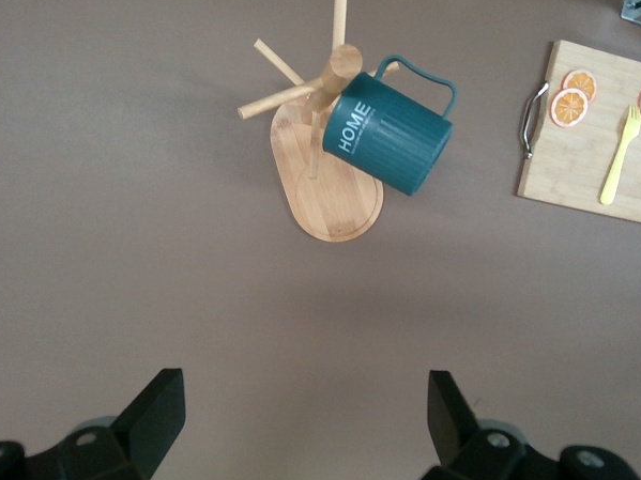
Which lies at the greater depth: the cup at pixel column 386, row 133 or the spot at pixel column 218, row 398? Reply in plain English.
The spot at pixel column 218, row 398 sits farther back.
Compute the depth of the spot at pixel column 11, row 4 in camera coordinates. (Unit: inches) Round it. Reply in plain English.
Approximately 21 inches.
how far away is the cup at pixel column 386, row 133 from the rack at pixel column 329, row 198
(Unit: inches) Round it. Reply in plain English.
roughly 10 inches
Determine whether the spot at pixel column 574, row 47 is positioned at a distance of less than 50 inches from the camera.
Yes
